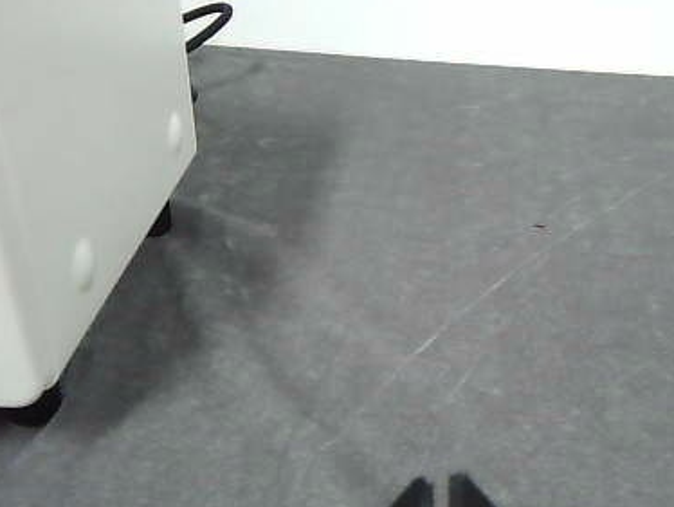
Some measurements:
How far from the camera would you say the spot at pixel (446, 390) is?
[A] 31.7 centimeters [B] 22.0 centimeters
A
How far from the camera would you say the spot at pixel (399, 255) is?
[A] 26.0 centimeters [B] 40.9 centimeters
B
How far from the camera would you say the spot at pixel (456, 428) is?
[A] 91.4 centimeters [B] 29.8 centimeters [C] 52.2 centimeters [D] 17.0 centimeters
B
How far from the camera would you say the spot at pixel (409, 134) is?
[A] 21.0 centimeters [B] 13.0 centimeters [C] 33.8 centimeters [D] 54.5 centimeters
D
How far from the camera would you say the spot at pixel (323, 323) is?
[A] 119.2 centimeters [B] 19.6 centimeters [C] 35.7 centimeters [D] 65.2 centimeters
C
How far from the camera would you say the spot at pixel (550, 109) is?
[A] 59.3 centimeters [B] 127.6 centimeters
A
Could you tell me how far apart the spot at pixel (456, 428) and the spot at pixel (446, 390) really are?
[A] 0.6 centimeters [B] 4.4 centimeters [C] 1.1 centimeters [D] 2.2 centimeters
D
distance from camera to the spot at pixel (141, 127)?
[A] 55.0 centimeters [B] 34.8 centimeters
B
